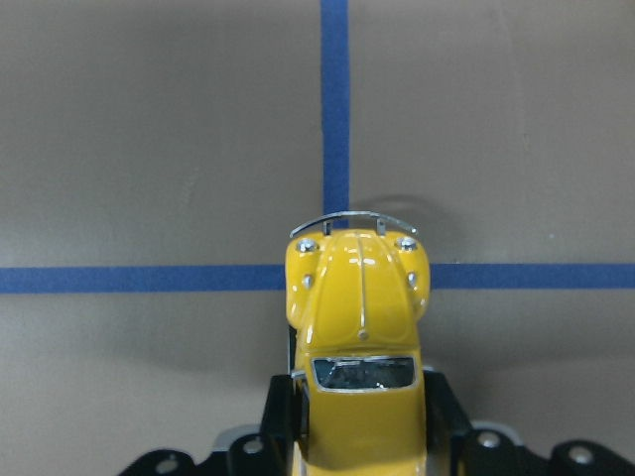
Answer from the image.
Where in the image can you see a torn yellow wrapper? I can't answer that: there isn't a torn yellow wrapper in the photo.
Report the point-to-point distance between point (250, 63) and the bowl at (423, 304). No bowl in view, so I can't say.
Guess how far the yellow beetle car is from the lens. about 140 mm
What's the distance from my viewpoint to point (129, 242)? about 176 mm
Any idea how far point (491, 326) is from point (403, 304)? about 59 mm
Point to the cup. I don't see the cup anywhere in the frame.
